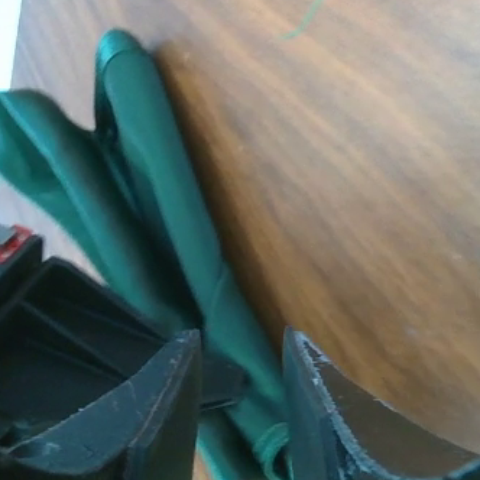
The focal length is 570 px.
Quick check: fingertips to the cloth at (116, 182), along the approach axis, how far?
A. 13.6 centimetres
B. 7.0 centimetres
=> A
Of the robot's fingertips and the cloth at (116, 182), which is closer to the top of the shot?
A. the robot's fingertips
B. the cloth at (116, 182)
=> B
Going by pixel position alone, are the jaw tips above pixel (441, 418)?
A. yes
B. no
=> A
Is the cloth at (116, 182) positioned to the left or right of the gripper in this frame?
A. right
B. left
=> B
